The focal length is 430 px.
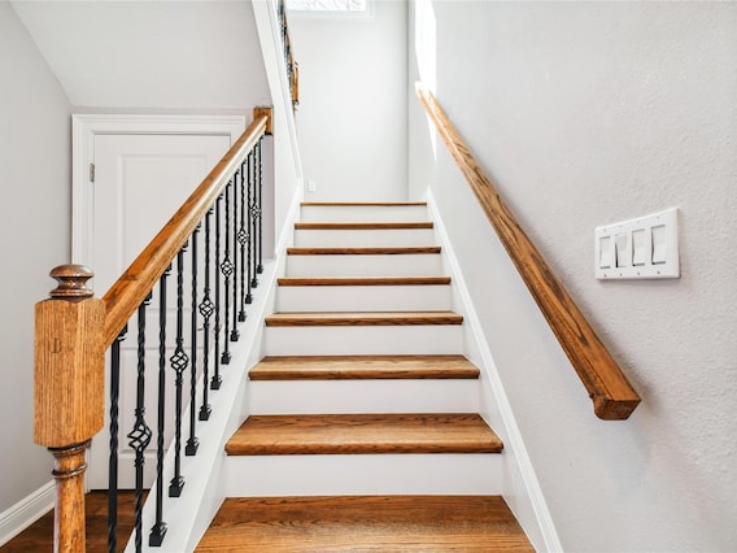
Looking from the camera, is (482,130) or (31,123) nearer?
(482,130)

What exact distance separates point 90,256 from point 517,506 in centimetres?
241

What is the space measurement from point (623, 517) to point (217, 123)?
2.47 meters

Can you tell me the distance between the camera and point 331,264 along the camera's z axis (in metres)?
2.48

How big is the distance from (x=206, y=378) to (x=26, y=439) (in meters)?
1.33

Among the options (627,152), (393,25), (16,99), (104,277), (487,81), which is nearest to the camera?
(627,152)

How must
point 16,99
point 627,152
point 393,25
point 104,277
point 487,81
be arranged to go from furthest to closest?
point 393,25
point 104,277
point 16,99
point 487,81
point 627,152

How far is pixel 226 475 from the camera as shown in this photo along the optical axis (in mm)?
1411

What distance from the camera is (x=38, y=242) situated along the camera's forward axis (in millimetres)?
2168

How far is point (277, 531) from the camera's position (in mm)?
1248

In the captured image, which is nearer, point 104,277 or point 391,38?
point 104,277

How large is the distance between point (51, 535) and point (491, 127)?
8.78 ft

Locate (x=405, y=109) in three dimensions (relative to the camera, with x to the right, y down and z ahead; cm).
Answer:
(39, -174, 451)

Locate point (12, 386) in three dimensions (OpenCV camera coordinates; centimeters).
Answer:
(-168, 52, 202)

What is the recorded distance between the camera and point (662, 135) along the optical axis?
723 millimetres

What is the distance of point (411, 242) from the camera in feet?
8.87

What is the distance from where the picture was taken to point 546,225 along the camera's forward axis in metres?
1.16

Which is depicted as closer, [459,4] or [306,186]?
[459,4]

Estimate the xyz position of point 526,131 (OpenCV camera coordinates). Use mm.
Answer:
(471, -433, 1292)

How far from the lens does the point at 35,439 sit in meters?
0.70

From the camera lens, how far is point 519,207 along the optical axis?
1346 mm

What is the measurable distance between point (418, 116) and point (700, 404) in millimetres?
3470

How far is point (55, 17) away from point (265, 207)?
127 centimetres
